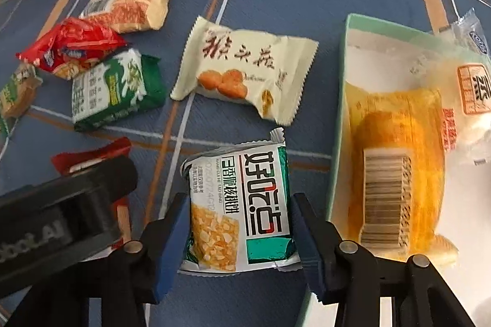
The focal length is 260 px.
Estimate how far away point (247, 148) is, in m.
0.124
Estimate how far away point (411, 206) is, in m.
0.084
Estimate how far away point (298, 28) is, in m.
0.179
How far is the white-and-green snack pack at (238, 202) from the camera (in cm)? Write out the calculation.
Real size ≈ 4.5 cm
Edges: (191, 207), (289, 197)
Size in pixels = √((289 - 191)² + (207 - 197)²) = 99 px
Distance from the camera = focal length × real size / size in pixels = 260 × 4.5 / 99 = 11.8 cm
